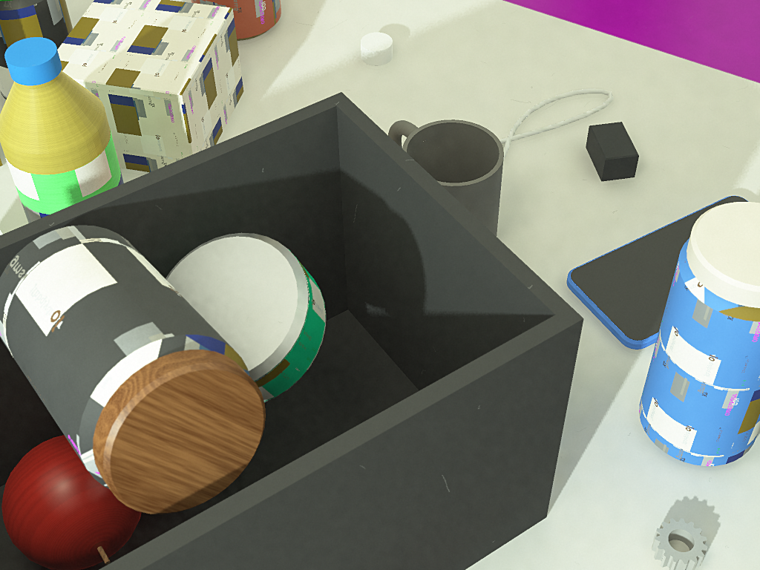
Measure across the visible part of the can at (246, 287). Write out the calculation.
True size ≈ 8.3 cm
Opposite edges: (209, 241), (309, 366)
Apparent size = √((309 - 209)² + (366 - 241)²) = 160 px
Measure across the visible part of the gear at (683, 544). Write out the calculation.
True size ≈ 2.7 cm
Opposite edges: (653, 544), (704, 544)
Apparent size = 704 - 653 = 51 px
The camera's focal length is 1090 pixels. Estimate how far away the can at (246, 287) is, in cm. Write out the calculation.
Depth = focal length · true size / apparent size = 1090 · 8.3 / 160 = 56.5 cm
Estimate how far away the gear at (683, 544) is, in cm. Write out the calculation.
Depth = focal length · true size / apparent size = 1090 · 2.7 / 51 = 57.7 cm
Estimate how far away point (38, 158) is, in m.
0.653
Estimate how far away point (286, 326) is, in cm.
52.5
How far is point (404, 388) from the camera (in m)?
0.667
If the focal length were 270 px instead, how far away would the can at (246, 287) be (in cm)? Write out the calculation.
Depth = focal length · true size / apparent size = 270 · 8.3 / 160 = 14.0 cm
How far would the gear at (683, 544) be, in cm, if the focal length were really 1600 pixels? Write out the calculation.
Depth = focal length · true size / apparent size = 1600 · 2.7 / 51 = 84.7 cm
